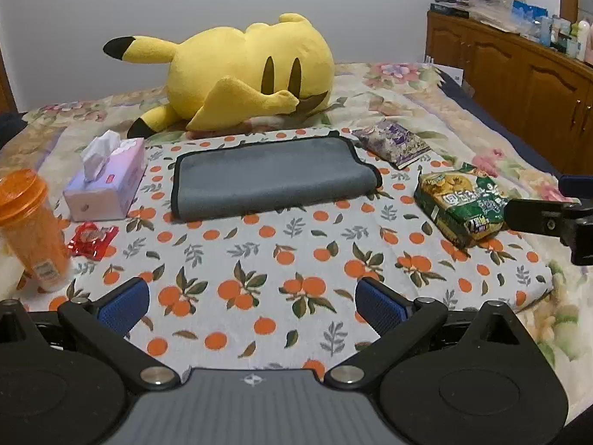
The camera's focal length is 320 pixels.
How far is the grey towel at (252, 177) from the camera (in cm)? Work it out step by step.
Real size: about 30.5 cm
Endpoints: (171, 189), (365, 162)
Apparent size = sqrt((365 - 171)^2 + (189 - 162)^2) = 196 px
Distance = focal length * real size / apparent size = 320 * 30.5 / 196 = 49.8 cm
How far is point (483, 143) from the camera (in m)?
0.623
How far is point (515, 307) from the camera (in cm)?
27.4
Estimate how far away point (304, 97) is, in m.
0.679
